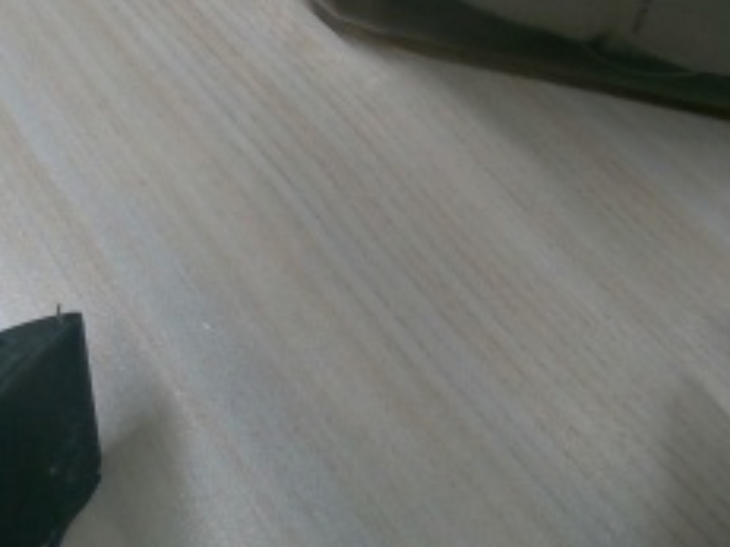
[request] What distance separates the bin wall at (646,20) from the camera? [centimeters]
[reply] 11.0 cm.
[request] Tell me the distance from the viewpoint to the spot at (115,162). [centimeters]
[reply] 12.1 cm.
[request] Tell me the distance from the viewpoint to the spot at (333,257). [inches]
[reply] 4.4 in.
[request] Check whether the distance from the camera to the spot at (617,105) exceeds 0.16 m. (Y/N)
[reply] N.
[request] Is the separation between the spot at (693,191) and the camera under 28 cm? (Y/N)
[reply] Y.
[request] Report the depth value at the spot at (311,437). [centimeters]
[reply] 9.9 cm.
